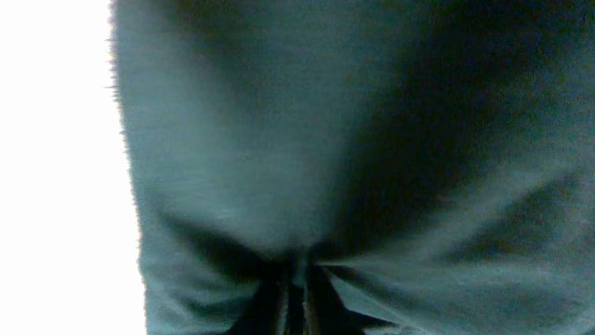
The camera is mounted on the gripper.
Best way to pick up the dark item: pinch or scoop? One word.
Pinch

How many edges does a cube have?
Twelve edges

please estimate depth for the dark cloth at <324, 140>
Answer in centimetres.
7.8 cm

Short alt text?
Blurry close-up of creased dark cloth

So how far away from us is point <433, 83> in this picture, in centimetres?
7.4 cm

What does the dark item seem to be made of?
Soft woven fabric

